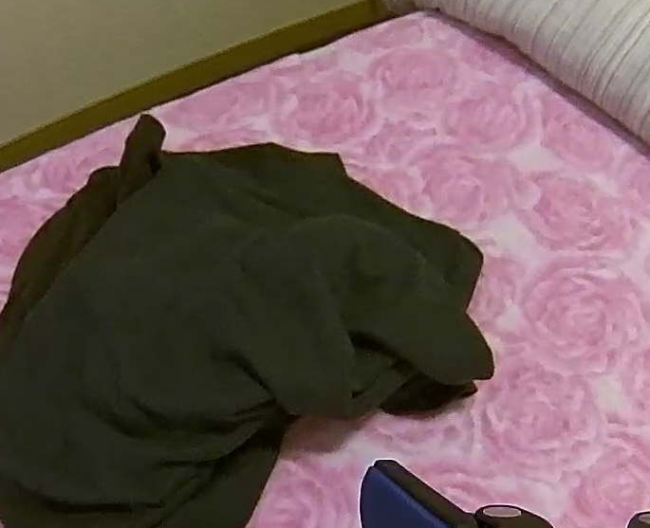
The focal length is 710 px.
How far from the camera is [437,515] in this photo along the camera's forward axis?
0.109m

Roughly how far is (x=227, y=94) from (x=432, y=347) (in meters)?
0.444

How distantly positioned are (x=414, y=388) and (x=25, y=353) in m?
0.304

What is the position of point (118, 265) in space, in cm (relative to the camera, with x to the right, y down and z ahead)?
(-15.9, 0.1, 54.1)

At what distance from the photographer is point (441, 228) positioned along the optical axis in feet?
2.267

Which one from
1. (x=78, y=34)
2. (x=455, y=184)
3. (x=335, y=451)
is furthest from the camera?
(x=78, y=34)

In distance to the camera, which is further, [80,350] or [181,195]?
[181,195]

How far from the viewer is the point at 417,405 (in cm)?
55.7

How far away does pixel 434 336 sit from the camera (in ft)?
1.744

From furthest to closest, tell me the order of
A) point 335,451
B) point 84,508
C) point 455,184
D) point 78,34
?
point 78,34
point 455,184
point 335,451
point 84,508

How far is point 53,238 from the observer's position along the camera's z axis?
0.622 m

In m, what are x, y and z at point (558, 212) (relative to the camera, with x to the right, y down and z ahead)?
(0.248, -0.056, 0.731)

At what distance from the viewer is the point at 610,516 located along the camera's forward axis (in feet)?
1.653

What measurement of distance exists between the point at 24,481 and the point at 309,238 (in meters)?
0.273

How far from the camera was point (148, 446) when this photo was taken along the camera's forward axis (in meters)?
0.460

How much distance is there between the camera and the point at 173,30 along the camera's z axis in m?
1.664

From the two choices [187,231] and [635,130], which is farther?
[635,130]

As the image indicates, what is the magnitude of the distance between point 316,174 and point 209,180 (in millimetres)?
130

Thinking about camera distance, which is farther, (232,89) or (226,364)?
(232,89)

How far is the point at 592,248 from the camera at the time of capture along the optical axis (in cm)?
70.0

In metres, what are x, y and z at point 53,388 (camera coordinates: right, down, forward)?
(-0.199, 0.092, 0.500)

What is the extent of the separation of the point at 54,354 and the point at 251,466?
171 mm

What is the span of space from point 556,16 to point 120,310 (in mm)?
650
